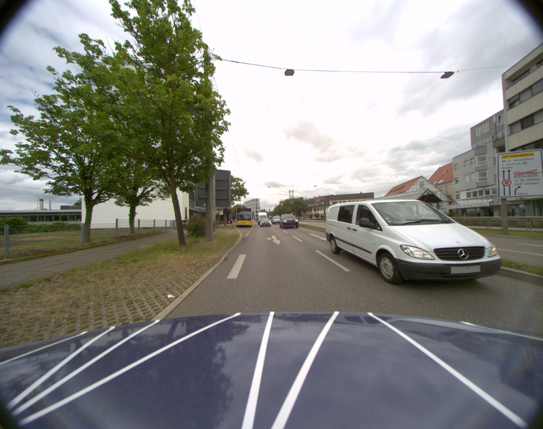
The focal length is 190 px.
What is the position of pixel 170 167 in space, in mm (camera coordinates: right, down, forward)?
(-4108, -1959, 7646)

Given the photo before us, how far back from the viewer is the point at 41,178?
9293mm

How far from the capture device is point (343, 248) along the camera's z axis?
20.2ft

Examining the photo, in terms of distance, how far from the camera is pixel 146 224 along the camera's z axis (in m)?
27.3

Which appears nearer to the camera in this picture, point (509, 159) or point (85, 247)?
point (85, 247)

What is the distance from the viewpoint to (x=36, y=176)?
9.26 metres

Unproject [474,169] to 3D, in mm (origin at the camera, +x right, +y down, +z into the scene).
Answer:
(38411, -8977, 36328)

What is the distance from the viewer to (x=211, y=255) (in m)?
7.60

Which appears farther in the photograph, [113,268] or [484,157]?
[484,157]

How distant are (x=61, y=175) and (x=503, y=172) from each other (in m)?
26.3

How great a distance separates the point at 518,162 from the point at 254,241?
1776 centimetres

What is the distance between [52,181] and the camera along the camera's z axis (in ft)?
30.9

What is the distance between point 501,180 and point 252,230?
69.6ft

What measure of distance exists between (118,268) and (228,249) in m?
3.94

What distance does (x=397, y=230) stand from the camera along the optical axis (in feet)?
14.7

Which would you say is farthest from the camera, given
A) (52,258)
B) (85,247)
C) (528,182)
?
(528,182)

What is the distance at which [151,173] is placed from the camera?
870cm

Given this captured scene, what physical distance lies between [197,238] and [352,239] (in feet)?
31.9

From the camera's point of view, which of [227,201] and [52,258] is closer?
[52,258]

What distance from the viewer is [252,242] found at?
1203 cm

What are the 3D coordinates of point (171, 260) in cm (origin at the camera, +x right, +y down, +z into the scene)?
(-369, 159, 696)

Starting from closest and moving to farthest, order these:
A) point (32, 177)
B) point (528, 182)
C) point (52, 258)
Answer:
point (52, 258) → point (32, 177) → point (528, 182)

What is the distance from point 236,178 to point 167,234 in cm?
1344
